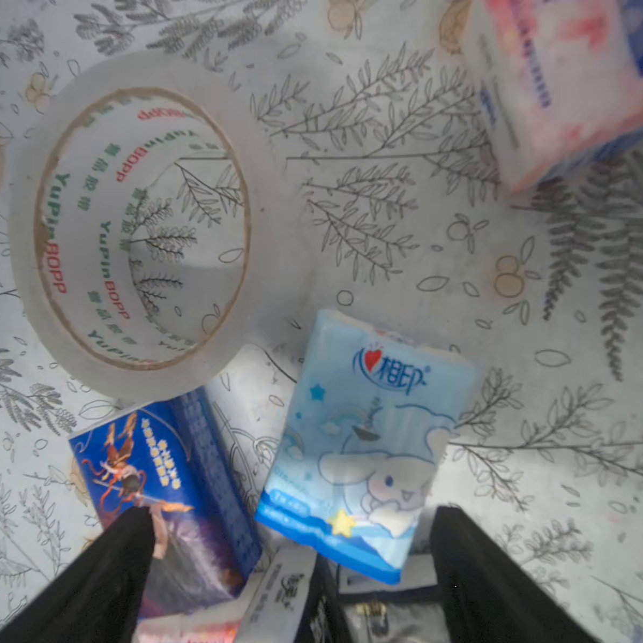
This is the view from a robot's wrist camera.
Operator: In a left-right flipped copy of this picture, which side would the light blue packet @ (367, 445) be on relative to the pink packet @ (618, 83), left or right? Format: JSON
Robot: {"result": "right"}
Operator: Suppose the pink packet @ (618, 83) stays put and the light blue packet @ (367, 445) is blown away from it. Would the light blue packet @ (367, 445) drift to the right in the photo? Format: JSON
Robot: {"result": "no"}
